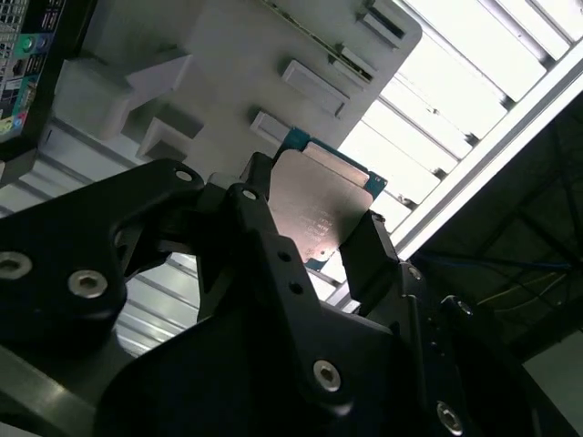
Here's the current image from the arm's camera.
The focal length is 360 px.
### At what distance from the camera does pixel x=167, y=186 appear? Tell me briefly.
The camera is separated from pixel x=167, y=186 by 3.8 inches.

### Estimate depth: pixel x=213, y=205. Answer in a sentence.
The distance from the camera to pixel x=213, y=205 comes out to 4.2 inches.

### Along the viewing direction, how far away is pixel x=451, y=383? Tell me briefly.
The distance between the lens and pixel x=451, y=383 is 2.9 inches.

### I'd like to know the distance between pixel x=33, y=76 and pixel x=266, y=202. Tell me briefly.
From pixel x=33, y=76 to pixel x=266, y=202 it is 10.6 inches.

